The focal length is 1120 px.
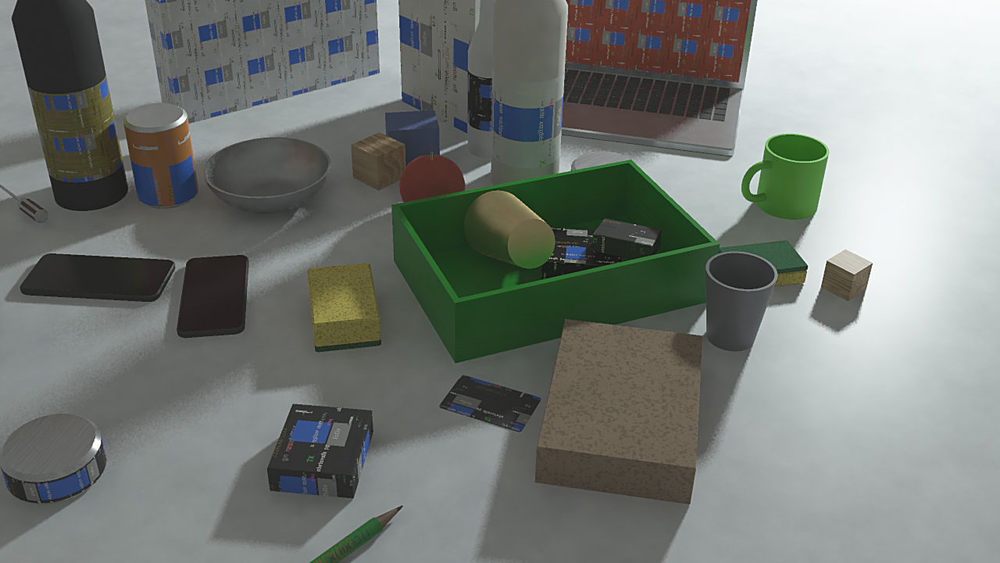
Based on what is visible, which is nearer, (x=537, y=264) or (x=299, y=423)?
(x=299, y=423)

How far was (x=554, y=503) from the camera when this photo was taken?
0.97 m

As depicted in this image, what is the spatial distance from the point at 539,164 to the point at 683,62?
15.61 inches

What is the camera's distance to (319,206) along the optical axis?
1.38 meters

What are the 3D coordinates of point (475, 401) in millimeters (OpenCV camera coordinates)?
(-24, 116, 1080)

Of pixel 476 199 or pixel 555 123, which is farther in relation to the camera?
pixel 555 123

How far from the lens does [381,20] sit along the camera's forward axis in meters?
1.88

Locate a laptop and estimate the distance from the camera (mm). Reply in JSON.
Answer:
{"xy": [657, 72], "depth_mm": 1675}

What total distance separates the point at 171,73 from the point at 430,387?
2.206ft

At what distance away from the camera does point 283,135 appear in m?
1.53

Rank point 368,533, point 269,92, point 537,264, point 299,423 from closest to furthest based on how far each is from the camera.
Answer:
point 368,533, point 299,423, point 537,264, point 269,92

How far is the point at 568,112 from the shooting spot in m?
1.58

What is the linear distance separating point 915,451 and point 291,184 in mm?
800

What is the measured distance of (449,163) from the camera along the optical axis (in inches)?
52.48

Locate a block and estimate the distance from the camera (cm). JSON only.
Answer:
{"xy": [414, 132], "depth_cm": 143.9}

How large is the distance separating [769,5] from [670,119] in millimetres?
535

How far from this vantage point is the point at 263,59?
1.58 meters

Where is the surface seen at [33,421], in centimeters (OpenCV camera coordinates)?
(-41.6, 12.4, 99.5)

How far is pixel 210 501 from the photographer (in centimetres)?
96.7
